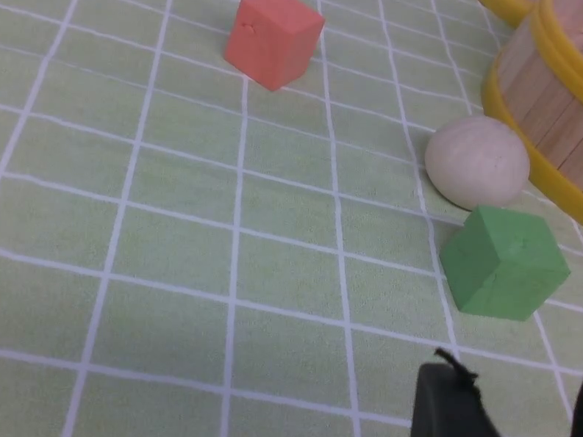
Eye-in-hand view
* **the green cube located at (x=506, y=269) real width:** 5.4 cm.
